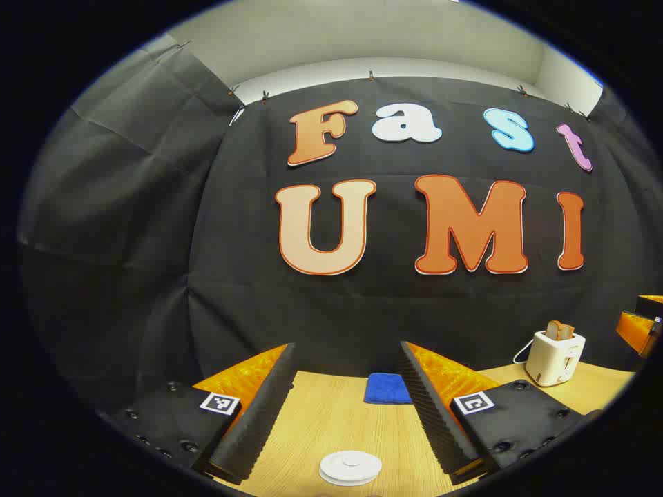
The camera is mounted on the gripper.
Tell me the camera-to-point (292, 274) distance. about 650 millimetres
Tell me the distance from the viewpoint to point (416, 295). about 548 millimetres
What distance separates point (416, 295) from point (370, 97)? about 827 millimetres
